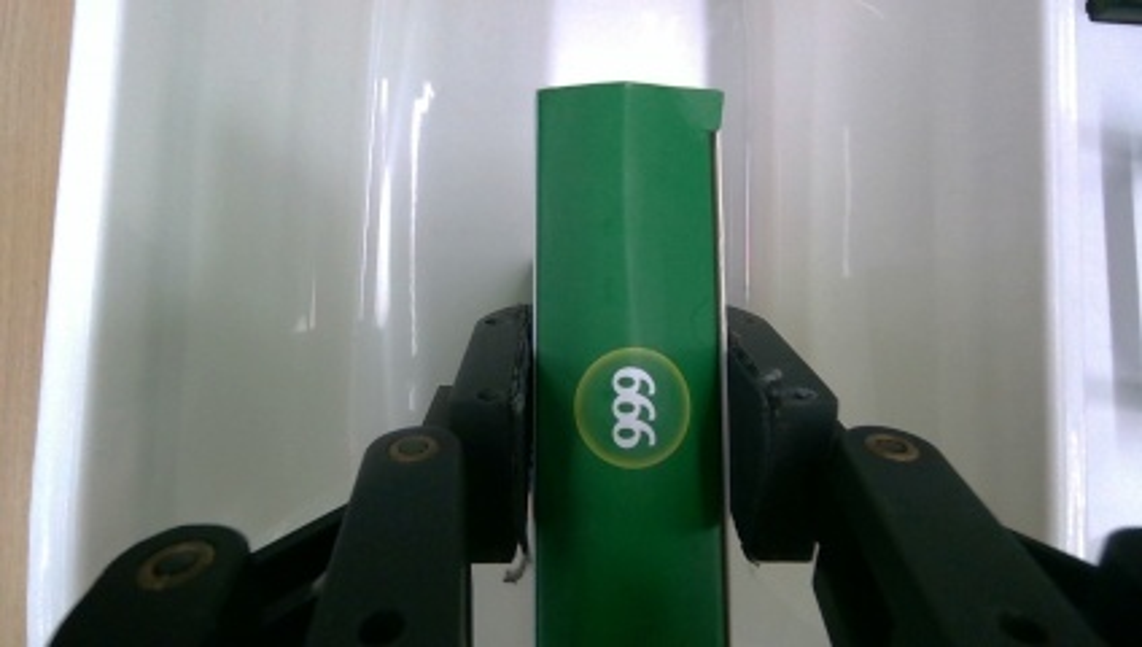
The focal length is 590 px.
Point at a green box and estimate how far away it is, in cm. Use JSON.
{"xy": [628, 284], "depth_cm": 8.3}
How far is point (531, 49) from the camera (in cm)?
23.3
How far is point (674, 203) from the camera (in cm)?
8.6
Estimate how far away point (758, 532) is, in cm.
8.0
